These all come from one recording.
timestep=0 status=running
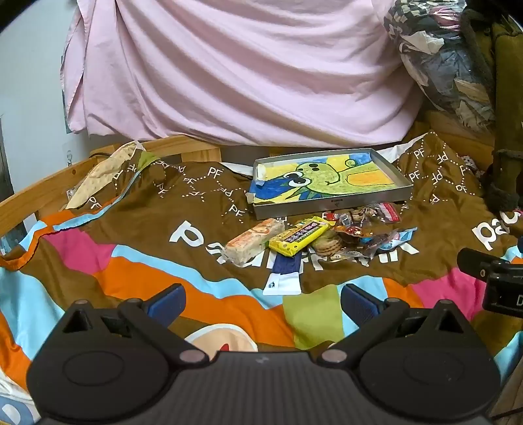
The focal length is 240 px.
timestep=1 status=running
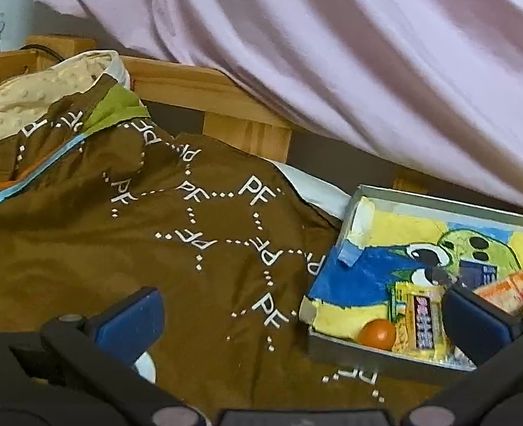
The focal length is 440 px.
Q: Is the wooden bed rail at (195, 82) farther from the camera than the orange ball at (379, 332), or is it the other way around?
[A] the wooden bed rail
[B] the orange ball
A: A
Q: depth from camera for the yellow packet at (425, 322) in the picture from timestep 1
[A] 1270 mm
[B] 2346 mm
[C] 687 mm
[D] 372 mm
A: D
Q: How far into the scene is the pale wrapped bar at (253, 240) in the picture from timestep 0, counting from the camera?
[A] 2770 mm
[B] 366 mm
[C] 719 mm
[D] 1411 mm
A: B
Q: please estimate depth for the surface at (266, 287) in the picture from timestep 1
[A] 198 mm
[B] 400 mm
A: B
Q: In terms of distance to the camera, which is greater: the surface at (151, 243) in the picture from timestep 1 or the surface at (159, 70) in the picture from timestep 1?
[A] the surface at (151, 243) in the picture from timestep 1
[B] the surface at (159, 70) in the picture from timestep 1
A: B
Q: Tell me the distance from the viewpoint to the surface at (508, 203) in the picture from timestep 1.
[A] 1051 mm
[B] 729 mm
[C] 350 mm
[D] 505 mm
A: D
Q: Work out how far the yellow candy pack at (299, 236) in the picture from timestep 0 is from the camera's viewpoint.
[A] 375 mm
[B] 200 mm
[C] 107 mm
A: A
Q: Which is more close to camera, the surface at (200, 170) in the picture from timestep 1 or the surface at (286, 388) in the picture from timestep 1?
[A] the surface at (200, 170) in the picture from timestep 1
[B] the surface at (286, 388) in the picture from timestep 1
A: B
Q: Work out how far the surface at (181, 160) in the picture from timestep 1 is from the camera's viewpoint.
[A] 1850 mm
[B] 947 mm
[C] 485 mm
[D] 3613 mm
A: C
